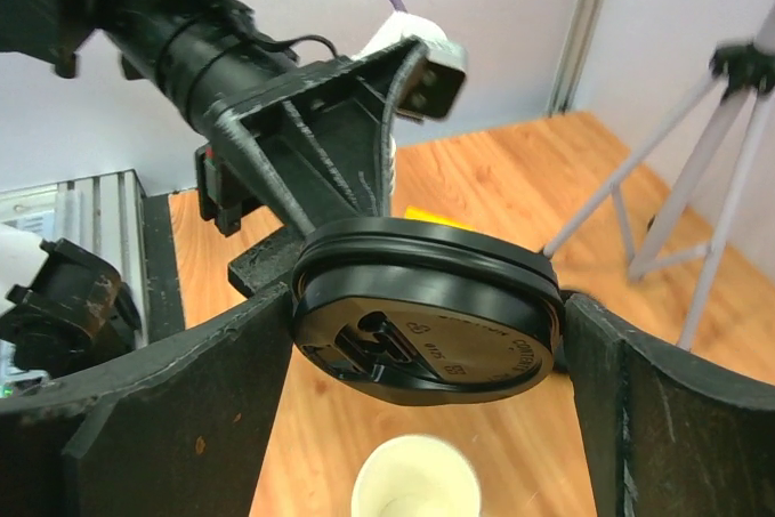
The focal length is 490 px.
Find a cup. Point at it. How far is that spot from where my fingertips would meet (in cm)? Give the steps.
Where the fingertips would meet: pixel (427, 299), depth ≈ 14.9 cm
Cup: pixel (417, 482), depth ≈ 35.0 cm
Ahead = object depth − fingertip depth = 35.0 − 14.9 = 20.1 cm
Right of the fingertips ≈ -1.6 cm
Down from the fingertips ≈ 15.6 cm
Total distance = √(ahead² + right² + down²) = √(20.1² + (-1.6)² + 15.6²) = 25.5 cm
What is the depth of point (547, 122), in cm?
86.3
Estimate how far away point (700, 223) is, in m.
0.722
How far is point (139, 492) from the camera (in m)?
0.075
